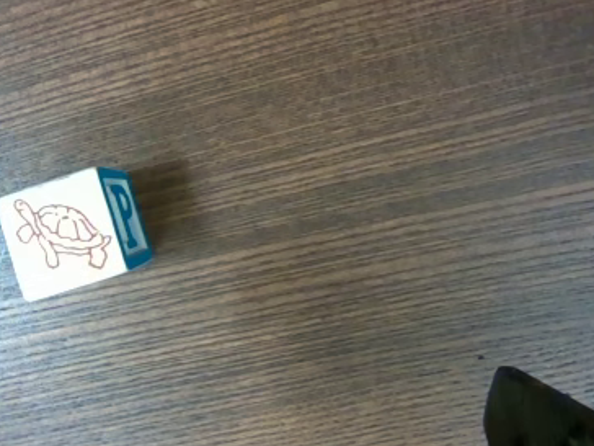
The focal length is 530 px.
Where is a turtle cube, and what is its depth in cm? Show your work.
Position in the image: (70, 218)
Opposite edges: (58, 180), (91, 283)
Size in pixels = sqrt((91 - 58)^2 + (283 - 180)^2) = 108 px
Physical size: about 2.9 cm
Distance from the camera = focal length * physical size / size in pixels = 530 * 2.9 / 108 = 14.2 cm
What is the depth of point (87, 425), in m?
0.173
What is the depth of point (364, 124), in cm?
16.4
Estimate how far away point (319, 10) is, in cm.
16.6
